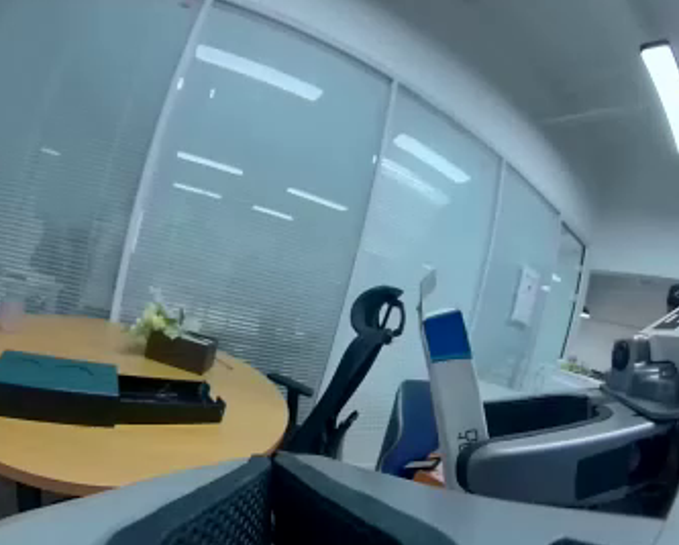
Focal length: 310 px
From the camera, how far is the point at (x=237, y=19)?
Somewhere near 49.9 inches.
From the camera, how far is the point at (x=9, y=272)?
Somewhere near 32.0 inches.
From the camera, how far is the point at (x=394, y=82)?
Somewhere near 69.1 inches.
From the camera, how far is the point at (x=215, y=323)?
Somewhere near 51.1 inches.
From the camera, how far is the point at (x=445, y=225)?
Somewhere near 79.0 inches.
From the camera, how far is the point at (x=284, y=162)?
Somewhere near 56.3 inches.
